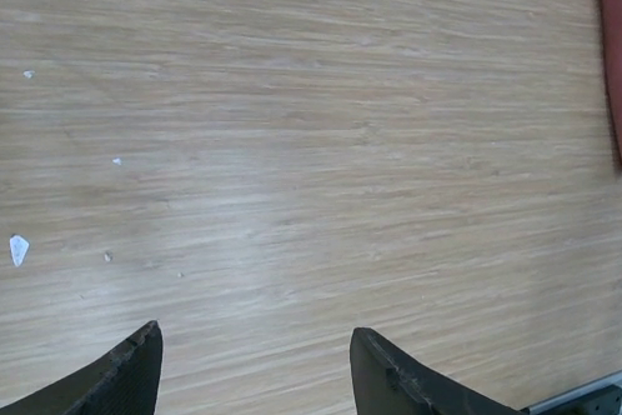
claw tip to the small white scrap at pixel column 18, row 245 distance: 175 mm
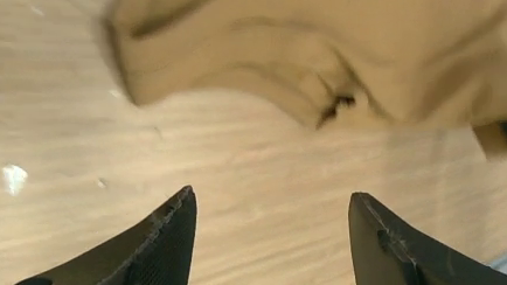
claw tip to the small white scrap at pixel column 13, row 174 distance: 173 mm
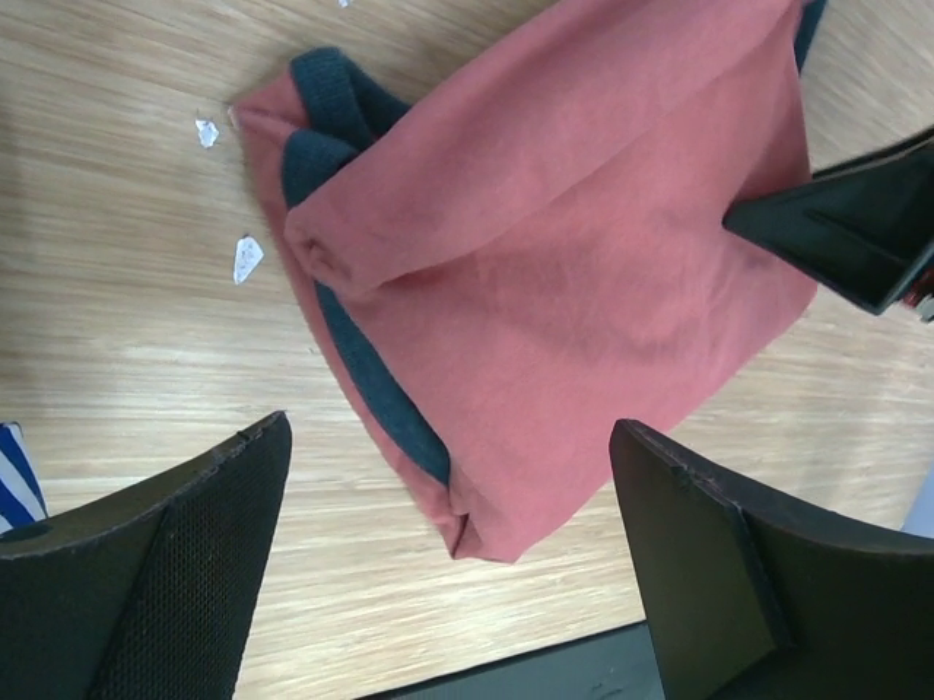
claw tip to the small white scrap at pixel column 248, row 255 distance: 100 mm
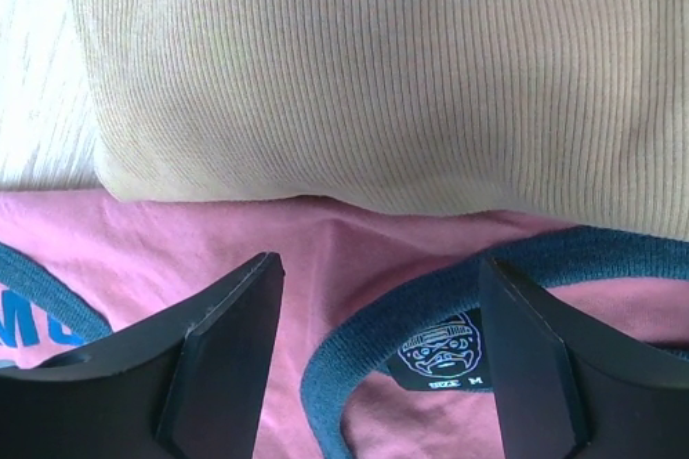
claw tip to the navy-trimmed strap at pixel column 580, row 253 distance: 55 mm
